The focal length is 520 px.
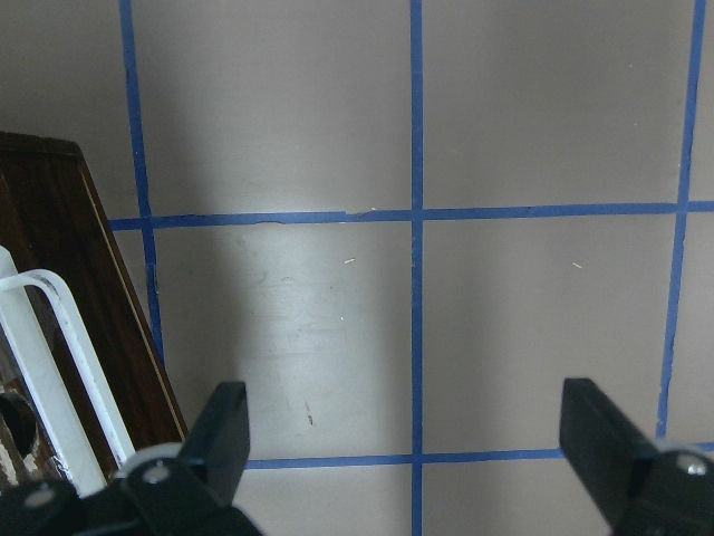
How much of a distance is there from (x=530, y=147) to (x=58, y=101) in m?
0.399

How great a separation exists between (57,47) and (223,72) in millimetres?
135

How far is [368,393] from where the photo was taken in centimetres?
49.3

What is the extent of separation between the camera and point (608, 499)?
0.382ft

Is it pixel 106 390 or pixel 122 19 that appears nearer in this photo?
pixel 106 390

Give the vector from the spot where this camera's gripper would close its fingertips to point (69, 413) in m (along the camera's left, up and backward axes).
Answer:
(0.190, -0.050, -0.155)

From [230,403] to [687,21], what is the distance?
0.481m

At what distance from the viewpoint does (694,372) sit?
1.624 feet

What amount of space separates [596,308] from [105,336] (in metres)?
0.419

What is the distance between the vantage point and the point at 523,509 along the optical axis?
522 millimetres

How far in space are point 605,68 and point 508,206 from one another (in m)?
0.137

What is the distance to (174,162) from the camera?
446 mm

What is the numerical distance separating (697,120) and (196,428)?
485 mm

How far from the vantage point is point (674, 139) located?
0.447 metres

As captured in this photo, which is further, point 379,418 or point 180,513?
point 379,418

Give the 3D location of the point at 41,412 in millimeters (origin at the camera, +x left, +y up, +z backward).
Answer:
(189, -85, -304)

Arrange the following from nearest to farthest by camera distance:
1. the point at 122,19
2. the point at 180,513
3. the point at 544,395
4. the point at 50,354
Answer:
the point at 180,513 → the point at 50,354 → the point at 122,19 → the point at 544,395

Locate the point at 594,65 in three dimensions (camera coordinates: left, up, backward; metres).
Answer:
(-0.190, 0.168, -0.435)

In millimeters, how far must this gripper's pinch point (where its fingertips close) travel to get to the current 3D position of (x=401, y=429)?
362

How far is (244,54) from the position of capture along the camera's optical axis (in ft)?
1.410

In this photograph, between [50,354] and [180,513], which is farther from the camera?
[50,354]

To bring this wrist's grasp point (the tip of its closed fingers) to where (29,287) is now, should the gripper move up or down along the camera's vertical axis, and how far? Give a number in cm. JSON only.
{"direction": "up", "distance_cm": 2.5}

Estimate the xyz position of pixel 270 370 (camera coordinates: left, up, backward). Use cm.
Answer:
(8.9, -9.7, -48.6)

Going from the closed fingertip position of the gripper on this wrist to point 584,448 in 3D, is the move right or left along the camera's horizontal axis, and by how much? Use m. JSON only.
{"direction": "right", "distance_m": 0.043}

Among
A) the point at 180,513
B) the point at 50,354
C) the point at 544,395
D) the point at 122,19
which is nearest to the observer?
the point at 180,513

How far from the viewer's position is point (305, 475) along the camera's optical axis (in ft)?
1.667

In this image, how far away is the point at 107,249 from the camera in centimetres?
44.1
